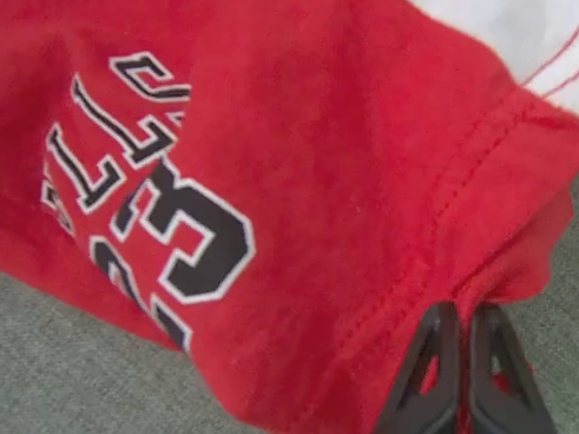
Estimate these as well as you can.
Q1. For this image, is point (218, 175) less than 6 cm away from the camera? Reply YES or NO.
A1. NO.

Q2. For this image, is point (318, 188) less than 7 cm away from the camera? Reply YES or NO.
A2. NO.

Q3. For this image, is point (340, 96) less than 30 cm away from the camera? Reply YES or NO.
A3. YES.

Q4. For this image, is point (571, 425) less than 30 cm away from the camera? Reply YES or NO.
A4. YES.

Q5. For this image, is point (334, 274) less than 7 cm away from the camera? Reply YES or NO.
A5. NO.

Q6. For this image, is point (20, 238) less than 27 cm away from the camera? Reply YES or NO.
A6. YES.

